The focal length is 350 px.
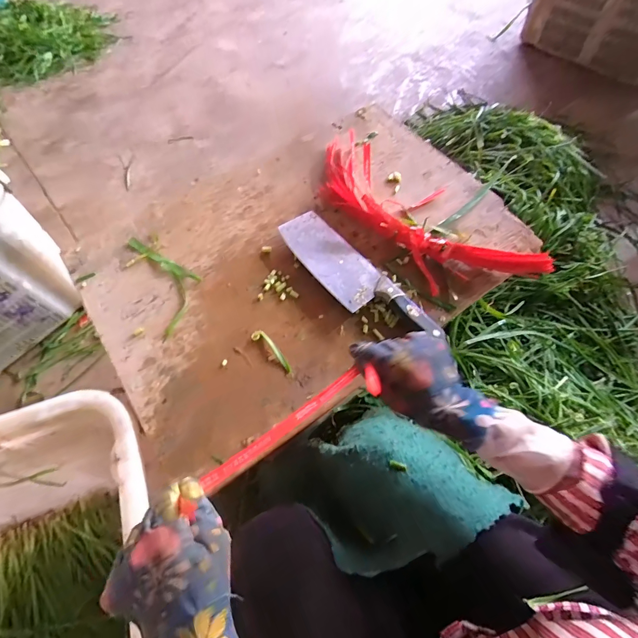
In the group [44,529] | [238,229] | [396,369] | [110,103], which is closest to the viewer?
[396,369]

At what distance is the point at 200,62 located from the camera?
148.4cm

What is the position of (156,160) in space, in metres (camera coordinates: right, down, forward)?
(-0.556, -0.540, 1.183)

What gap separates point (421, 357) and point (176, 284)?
0.36m

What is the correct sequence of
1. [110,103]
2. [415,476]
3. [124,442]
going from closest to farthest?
[415,476] < [124,442] < [110,103]

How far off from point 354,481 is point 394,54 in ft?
6.06

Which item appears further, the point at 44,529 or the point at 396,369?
the point at 44,529

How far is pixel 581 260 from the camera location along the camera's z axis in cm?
87.4

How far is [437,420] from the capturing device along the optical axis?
1.090ft

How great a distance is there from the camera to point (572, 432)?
0.56 metres

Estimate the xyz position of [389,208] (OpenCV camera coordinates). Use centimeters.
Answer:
(11.4, -17.9, 55.9)

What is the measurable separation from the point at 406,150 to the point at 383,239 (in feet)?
0.69

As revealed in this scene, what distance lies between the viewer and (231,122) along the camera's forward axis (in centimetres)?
135.1

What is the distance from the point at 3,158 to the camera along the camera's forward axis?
3.904 ft

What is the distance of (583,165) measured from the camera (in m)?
0.92

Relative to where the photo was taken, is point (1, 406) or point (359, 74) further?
point (359, 74)

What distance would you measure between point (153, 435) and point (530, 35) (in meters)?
2.07

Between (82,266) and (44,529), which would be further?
(44,529)

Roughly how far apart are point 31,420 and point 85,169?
1.06 m

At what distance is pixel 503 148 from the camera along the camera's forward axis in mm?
885

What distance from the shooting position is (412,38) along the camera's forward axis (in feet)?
5.09

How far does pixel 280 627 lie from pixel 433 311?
1.284 feet

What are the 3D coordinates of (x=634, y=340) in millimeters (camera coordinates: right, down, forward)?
(750, 51, 823)
